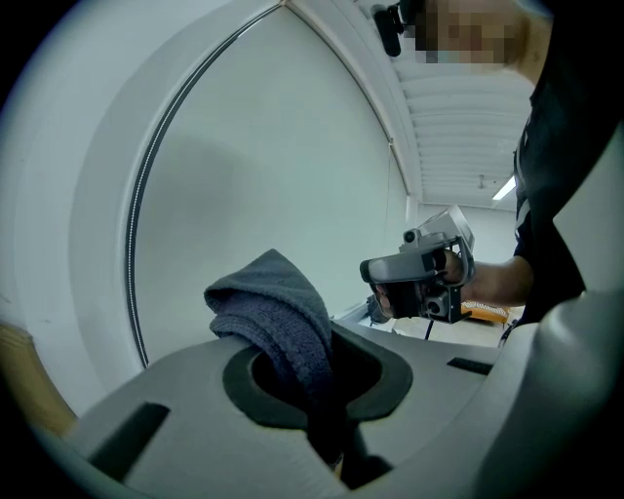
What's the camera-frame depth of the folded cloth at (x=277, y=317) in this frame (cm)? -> 7.3 centimeters, roughly.
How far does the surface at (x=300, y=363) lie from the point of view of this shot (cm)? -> I'd estimate 6.5 centimeters.
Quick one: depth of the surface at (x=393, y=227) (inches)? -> Roughly 72.8 inches from the viewpoint.
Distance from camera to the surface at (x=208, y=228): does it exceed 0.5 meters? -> no
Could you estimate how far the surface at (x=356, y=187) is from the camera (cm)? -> It's 91.6 centimeters away.
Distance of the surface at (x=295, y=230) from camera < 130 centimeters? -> yes
